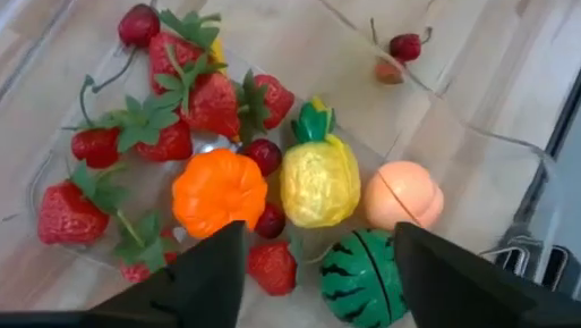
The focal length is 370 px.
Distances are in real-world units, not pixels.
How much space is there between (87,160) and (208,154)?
0.06 metres

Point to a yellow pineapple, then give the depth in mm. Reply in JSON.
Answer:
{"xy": [318, 178], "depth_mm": 206}

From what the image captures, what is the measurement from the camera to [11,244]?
0.19 meters

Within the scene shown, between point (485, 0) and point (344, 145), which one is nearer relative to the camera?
point (344, 145)

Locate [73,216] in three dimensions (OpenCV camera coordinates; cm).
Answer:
(-10.2, 2.4, 17.0)

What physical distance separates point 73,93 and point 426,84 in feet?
0.82

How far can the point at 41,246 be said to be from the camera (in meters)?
0.19

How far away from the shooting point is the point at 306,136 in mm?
225

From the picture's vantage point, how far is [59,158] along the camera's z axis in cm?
19.5

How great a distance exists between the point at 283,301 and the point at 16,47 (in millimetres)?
214

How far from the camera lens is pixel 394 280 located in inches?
8.20

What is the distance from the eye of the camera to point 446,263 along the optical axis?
0.08 meters

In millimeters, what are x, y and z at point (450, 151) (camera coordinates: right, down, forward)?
(134, -10, 309)

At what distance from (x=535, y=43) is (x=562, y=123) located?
8.6cm

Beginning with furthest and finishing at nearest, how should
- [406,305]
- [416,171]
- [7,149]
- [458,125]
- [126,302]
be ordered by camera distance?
[458,125] > [416,171] > [406,305] > [7,149] > [126,302]

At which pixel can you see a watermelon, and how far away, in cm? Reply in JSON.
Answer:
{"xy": [362, 279], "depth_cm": 20.4}

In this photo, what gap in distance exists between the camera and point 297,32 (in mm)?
253

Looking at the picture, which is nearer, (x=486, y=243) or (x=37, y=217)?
(x=37, y=217)

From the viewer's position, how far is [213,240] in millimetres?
90
